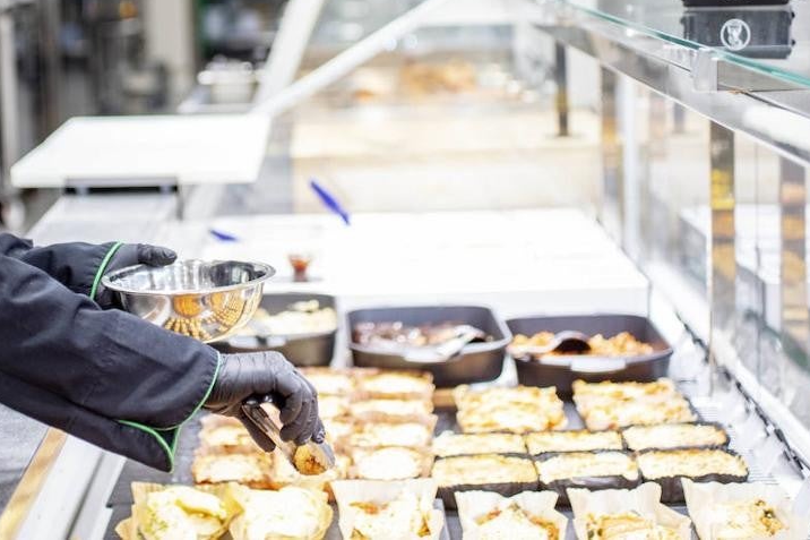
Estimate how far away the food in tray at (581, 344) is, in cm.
260.4
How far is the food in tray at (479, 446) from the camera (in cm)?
224.4
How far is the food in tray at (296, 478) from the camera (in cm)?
213.3
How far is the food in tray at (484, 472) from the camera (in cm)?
208.4
